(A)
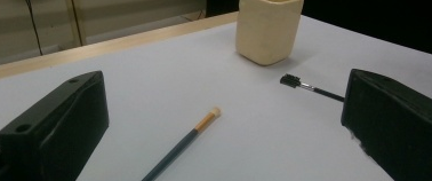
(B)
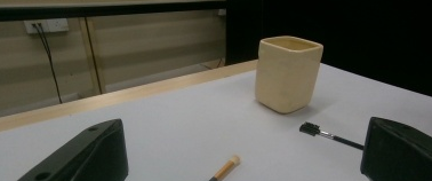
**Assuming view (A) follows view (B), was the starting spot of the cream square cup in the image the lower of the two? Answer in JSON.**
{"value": "yes"}

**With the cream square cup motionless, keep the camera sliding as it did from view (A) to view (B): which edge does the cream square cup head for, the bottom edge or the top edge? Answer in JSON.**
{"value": "the bottom edge"}

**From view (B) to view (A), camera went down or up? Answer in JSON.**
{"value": "down"}

